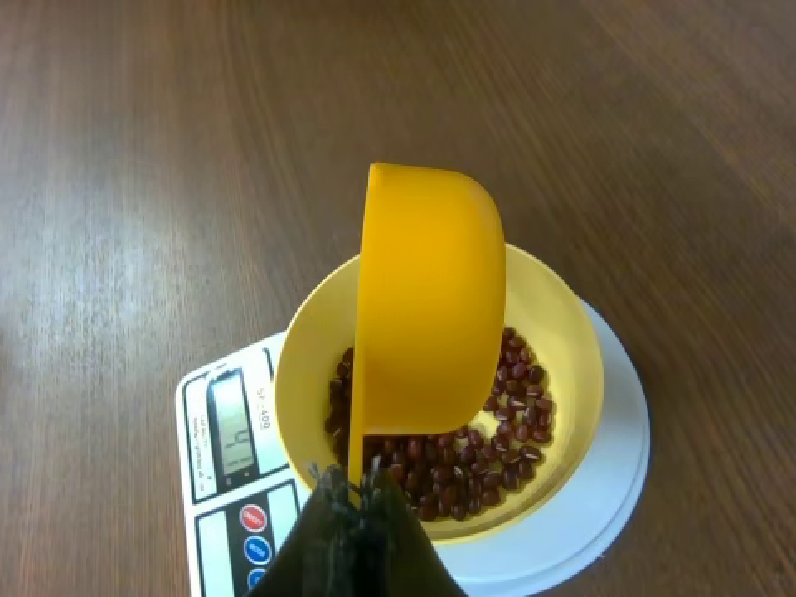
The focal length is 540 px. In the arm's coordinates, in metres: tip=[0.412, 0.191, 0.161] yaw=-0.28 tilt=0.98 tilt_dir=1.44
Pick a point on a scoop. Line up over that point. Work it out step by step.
Scoop: pixel (430, 304)
Where the gripper would land: (448, 568)
Gap right in the picture ≈ 0.015 m, after correcting for the viewing angle (in raw pixels, the point is left of the landing spot)
Gap up in the picture ≈ 0.032 m
Picture right, in the arm's axes = (cos(yaw), sin(yaw)) = (cos(-0.28), sin(-0.28)) = (0.961, -0.276)
Picture up, in the arm's axes = (-sin(yaw), cos(yaw)) = (0.276, 0.961)
Move = gap right × picture right + gap up × picture up = 0.015 × (0.961, -0.276) + 0.032 × (0.276, 0.961) = (0.023, 0.027) m
Goal = tip + move = (0.412, 0.191) + (0.023, 0.027) = (0.435, 0.218) m
Distance to move = √(0.023² + 0.027²) = 0.035 m
Lined up already (within 0.02 m)? 0.035 ≥ 0.02, so no
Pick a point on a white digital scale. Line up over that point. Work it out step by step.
White digital scale: pixel (246, 495)
Where the gripper would land: (448, 568)
Gap right in the picture ≈ -0.092 m
Gap up in the picture ≈ 0.032 m
Picture right, in the arm's axes = (cos(yaw), sin(yaw)) = (cos(-0.28), sin(-0.28)) = (0.961, -0.276)
Picture up, in the arm's axes = (-sin(yaw), cos(yaw)) = (0.276, 0.961)
Move = gap right × picture right + gap up × picture up = -0.092 × (0.961, -0.276) + 0.032 × (0.276, 0.961) = (-0.080, 0.056) m
Goal = tip + move = (0.412, 0.191) + (-0.080, 0.056) = (0.332, 0.247) m
Distance to move = √((-0.080)² + 0.056²) = 0.098 m
Lined up already (within 0.02 m)? 0.098 ≥ 0.02, so no
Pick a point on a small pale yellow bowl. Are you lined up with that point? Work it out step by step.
Small pale yellow bowl: pixel (544, 309)
Where the gripper would land: (448, 568)
Gap right in the picture ≈ 0.050 m
Gap up in the picture ≈ 0.086 m
Picture right, in the arm's axes = (cos(yaw), sin(yaw)) = (cos(-0.28), sin(-0.28)) = (0.961, -0.276)
Picture up, in the arm's axes = (-sin(yaw), cos(yaw)) = (0.276, 0.961)
Move = gap right × picture right + gap up × picture up = 0.050 × (0.961, -0.276) + 0.086 × (0.276, 0.961) = (0.072, 0.069) m
Goal = tip + move = (0.412, 0.191) + (0.072, 0.069) = (0.484, 0.260) m
Distance to move = √(0.072² + 0.069²) = 0.100 m
Lined up (within 0.02 m)? 0.100 ≥ 0.02, so no
